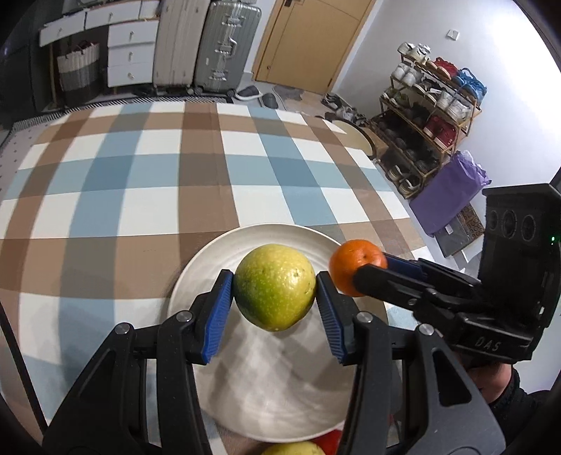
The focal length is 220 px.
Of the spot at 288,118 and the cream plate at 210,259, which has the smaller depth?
the cream plate at 210,259
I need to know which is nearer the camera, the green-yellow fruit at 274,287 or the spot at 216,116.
the green-yellow fruit at 274,287
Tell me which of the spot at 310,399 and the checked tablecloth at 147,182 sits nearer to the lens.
the spot at 310,399
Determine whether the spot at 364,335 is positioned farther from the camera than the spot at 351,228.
no
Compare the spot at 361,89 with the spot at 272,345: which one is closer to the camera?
the spot at 272,345
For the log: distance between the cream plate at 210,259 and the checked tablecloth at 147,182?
0.147 m
